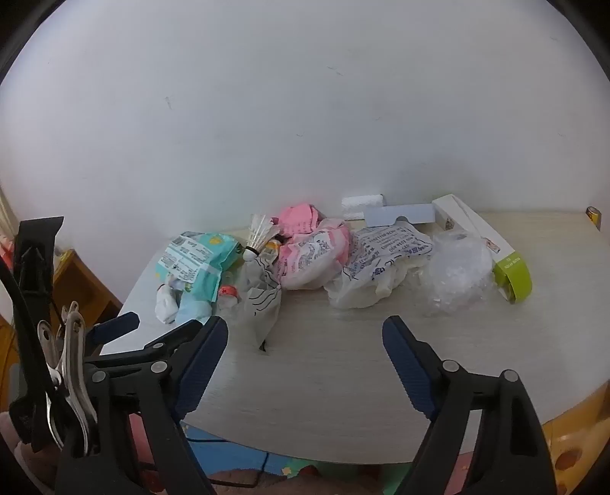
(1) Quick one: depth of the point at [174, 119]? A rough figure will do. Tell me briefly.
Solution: It's about 13 inches away.
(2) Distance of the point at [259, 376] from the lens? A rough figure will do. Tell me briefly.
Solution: 10 inches from the camera.
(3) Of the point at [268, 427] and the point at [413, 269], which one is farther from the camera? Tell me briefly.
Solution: Probably the point at [413, 269].
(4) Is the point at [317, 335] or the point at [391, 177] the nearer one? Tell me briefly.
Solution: That would be the point at [317, 335].
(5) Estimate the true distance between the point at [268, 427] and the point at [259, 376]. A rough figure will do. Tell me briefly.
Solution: Looks like 3 inches.
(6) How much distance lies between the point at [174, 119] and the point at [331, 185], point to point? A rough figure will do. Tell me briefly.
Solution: That's roughly 12 inches.
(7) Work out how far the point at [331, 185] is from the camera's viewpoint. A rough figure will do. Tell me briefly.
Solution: Looks like 15 inches.
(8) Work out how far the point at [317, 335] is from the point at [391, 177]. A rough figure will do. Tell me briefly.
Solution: Estimated: 11 inches.
